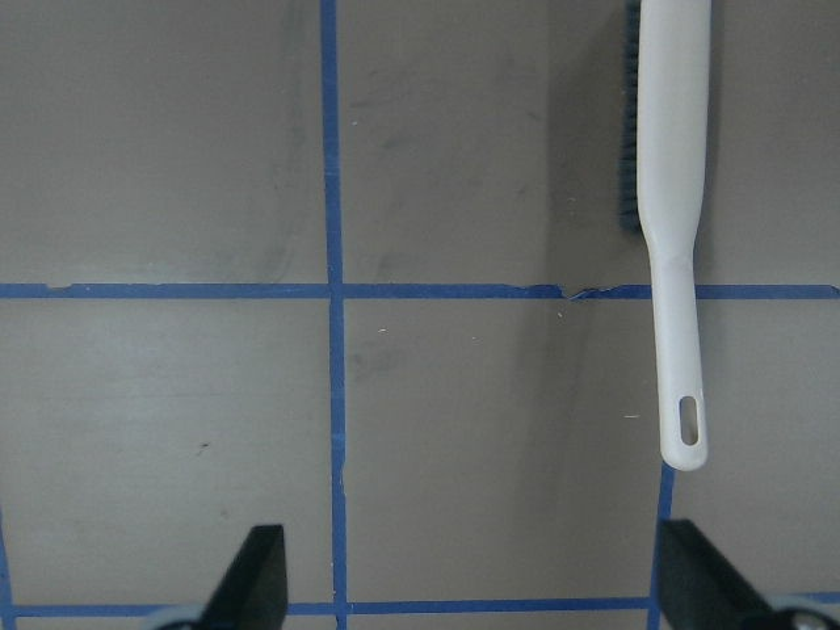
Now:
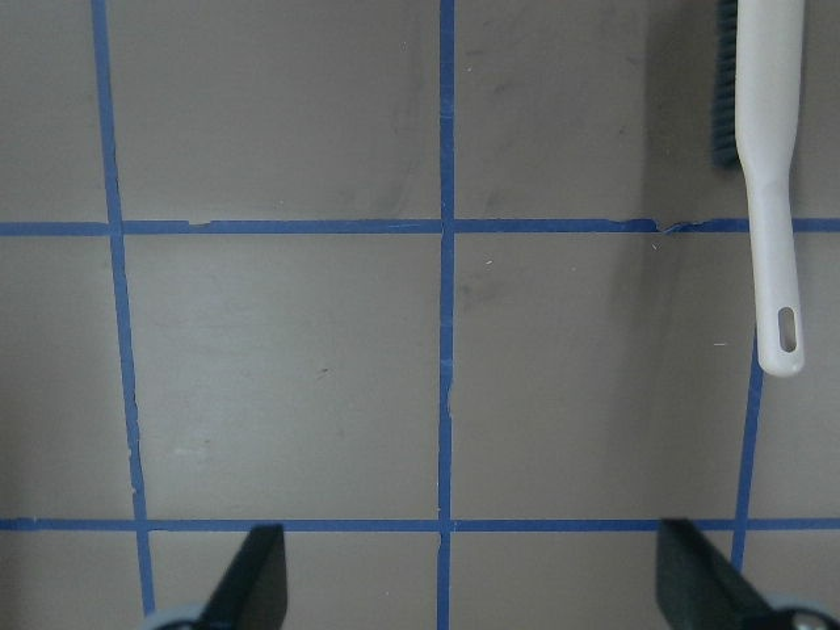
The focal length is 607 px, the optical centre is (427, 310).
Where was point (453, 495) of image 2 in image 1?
[349, 576]
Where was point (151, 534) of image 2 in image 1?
[18, 621]
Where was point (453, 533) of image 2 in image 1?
[350, 616]
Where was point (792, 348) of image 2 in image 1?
[694, 441]
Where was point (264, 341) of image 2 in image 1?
[136, 415]
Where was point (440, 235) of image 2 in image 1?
[328, 301]
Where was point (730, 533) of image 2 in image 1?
[645, 611]
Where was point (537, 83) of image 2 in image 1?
[430, 139]
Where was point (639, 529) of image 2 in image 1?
[549, 609]
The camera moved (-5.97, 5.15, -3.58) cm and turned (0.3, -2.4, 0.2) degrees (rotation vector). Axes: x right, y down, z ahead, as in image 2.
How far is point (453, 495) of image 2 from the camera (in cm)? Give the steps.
Same point in image 1: (349, 576)
Lens distortion: small
With the camera's turn undone = (349, 576) rotated by (-0.3, 2.4, -0.2) degrees = (376, 579)
Parallax in y = 579 − 495 = 84 px
Pixels from centre = 579 − 310 = 269 px
Depth = (focal length × move down − pixels from centre × move ahead) / parallax = (607 × 5.15 − 269 × (-3.58)) / 84 = (3126.05 − (-963.02)) / 84 = 4089.07 / 84 = 48.7 cm
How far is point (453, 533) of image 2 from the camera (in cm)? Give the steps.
Same point in image 1: (350, 616)
Lens distortion: small
With the camera's turn undone = (350, 616) rotated by (-0.3, 2.4, -0.2) degrees = (377, 619)
Parallax in y = 619 − 533 = 86 px
Pixels from centre = 619 − 310 = 309 px
Depth = (focal length × move down − pixels from centre × move ahead) / parallax = (607 × 5.15 − 309 × (-3.58)) / 86 = (3126.05 − (-1106.22)) / 86 = 4232.27 / 86 = 49.2 cm
